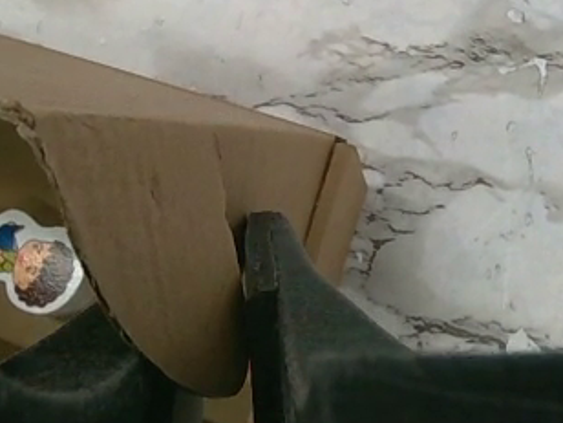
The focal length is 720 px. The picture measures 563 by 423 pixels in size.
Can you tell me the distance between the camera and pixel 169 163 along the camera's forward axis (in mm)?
95

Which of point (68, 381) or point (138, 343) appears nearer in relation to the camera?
point (68, 381)

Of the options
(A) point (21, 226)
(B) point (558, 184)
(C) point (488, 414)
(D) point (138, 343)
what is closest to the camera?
(C) point (488, 414)

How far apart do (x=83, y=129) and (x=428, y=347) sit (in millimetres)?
182

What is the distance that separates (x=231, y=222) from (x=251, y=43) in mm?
153

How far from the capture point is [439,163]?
0.244m

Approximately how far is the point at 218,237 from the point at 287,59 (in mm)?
163

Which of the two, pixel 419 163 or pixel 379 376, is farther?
pixel 419 163

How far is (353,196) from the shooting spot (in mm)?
229

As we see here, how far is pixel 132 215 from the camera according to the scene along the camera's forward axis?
0.085 metres

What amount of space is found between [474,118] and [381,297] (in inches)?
2.67

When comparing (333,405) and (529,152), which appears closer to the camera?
(333,405)

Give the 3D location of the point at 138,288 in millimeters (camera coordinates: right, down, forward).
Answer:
(-17, 9, 85)

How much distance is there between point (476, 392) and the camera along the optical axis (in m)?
0.034

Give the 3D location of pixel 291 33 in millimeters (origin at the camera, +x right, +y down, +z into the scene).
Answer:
(4, -66, 262)

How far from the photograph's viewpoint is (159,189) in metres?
0.092

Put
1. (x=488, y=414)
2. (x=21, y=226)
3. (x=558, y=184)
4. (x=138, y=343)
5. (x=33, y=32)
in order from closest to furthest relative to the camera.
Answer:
(x=488, y=414), (x=138, y=343), (x=558, y=184), (x=21, y=226), (x=33, y=32)

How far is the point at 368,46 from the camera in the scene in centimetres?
25.5

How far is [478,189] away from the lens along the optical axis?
240 millimetres

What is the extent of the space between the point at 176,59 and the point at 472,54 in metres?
0.109

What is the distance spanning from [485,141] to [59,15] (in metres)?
0.174

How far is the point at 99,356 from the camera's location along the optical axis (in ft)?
0.256

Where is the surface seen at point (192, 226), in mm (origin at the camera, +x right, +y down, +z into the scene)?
(-12, 2, 101)
